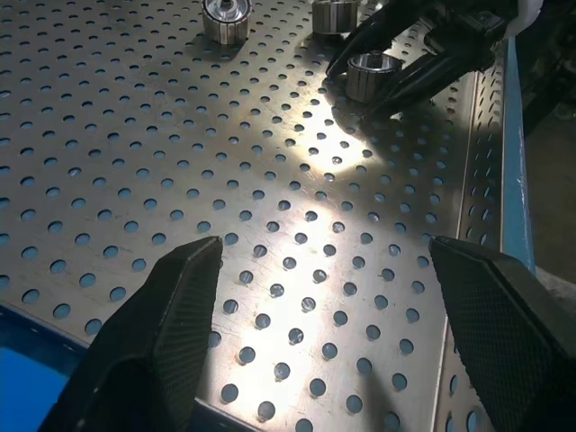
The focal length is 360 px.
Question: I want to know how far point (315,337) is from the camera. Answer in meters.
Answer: approximately 0.144 m

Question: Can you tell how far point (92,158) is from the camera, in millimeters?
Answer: approximately 184 mm

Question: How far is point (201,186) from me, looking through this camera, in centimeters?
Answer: approximately 18.3 cm

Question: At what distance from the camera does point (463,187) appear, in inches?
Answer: approximately 8.2 in

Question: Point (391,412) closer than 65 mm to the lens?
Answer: no

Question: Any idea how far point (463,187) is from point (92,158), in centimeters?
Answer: approximately 21.0 cm

